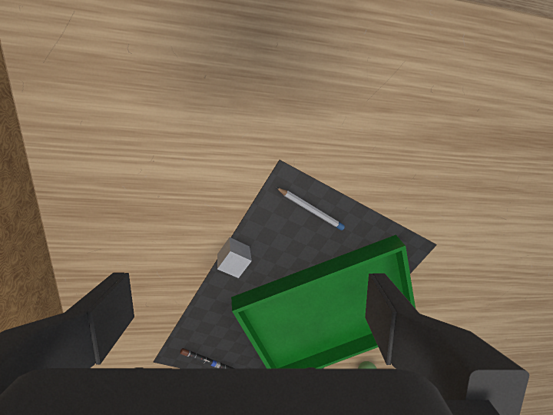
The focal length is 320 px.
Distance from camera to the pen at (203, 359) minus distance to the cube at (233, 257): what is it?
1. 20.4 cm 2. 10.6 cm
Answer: 2. 10.6 cm
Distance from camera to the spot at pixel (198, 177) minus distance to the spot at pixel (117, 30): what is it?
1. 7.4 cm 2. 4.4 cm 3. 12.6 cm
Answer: 1. 7.4 cm
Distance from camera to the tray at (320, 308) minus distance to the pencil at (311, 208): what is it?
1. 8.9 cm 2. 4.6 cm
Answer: 1. 8.9 cm
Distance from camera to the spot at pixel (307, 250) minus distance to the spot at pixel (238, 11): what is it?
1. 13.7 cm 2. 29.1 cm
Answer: 1. 13.7 cm
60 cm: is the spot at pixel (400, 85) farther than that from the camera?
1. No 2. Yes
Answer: 1. No
